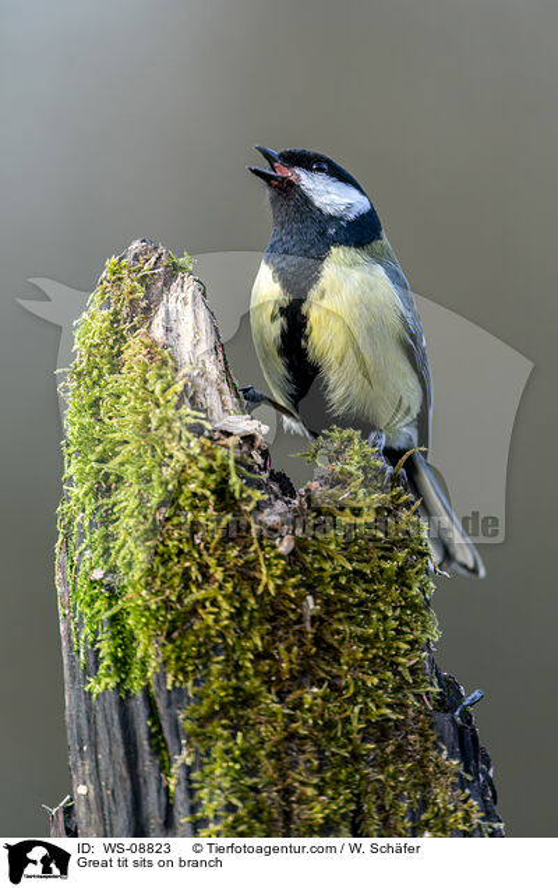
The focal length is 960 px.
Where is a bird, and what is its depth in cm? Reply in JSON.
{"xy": [348, 330], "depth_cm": 29.2}
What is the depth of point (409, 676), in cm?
22.3
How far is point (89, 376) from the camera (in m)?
0.24
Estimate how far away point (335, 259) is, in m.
0.30
